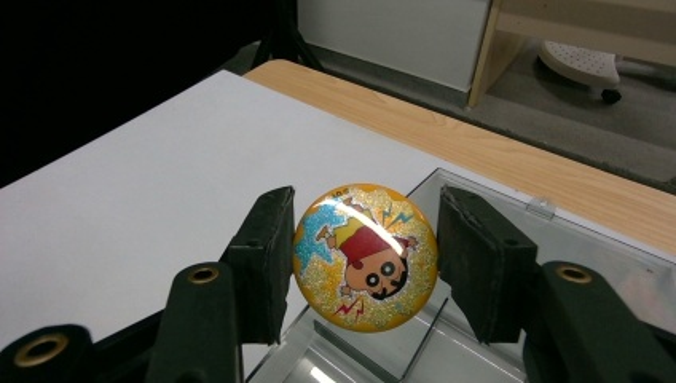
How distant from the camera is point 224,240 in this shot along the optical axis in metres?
0.285

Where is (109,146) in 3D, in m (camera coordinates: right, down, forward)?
(-0.250, -0.049, 0.378)

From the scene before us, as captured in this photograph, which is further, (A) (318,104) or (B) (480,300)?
(A) (318,104)

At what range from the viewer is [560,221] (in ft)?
0.915

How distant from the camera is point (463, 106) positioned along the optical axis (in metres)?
1.444

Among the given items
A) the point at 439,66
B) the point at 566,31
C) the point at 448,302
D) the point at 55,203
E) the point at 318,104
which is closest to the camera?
the point at 448,302

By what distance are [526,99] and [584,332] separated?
1.655 metres

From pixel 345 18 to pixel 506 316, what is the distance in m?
1.564

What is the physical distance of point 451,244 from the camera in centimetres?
8.5

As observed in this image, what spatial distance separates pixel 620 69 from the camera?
160.4 cm

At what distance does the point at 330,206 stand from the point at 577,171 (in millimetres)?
356

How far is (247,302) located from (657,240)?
36.4 cm

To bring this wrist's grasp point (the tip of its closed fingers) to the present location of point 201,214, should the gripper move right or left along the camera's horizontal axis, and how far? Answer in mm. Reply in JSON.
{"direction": "left", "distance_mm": 128}

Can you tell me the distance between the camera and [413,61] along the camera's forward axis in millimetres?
1417

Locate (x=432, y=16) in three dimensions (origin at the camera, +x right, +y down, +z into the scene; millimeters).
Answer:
(351, -641, 1269)

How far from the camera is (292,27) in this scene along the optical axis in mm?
1360

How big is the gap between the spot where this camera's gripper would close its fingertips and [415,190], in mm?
180

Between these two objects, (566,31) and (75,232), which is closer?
(75,232)

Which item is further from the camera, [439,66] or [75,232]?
[439,66]

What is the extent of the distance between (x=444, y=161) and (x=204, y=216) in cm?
22.9

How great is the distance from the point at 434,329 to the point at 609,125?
151.7 cm

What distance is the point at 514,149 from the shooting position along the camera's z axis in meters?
0.376

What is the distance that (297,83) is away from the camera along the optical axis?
0.487 metres

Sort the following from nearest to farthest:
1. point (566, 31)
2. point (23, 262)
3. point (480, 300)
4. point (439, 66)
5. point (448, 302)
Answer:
point (480, 300), point (448, 302), point (23, 262), point (566, 31), point (439, 66)

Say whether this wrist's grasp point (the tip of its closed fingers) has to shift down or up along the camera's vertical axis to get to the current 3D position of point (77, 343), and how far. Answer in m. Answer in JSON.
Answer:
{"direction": "down", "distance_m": 0.017}

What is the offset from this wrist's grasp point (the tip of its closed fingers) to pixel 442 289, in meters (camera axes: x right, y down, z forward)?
(0.058, 0.056, 0.109)

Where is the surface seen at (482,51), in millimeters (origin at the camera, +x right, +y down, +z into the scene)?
(538, -517, 1281)
